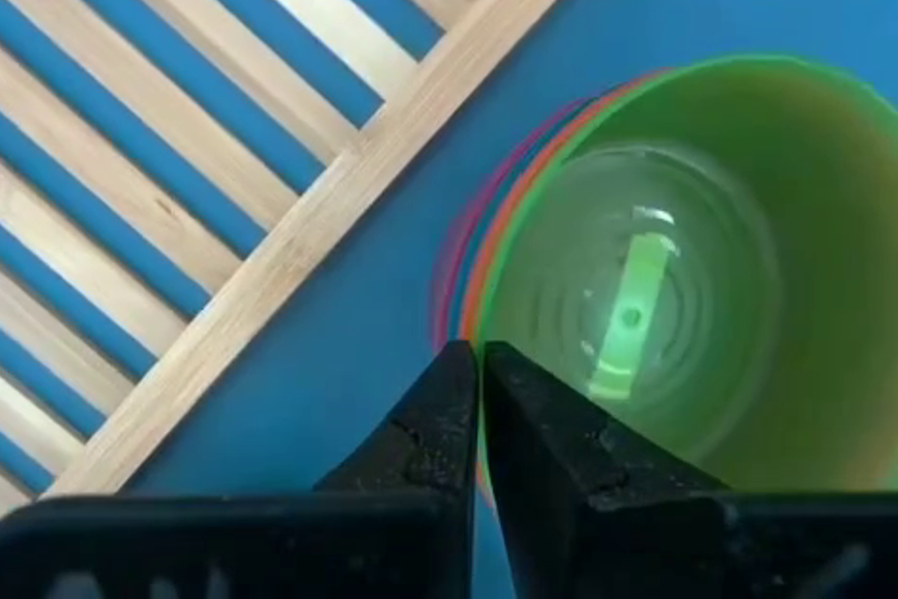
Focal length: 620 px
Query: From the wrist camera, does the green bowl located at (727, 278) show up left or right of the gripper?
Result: Right
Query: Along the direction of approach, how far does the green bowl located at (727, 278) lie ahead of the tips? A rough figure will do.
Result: 0.05 meters
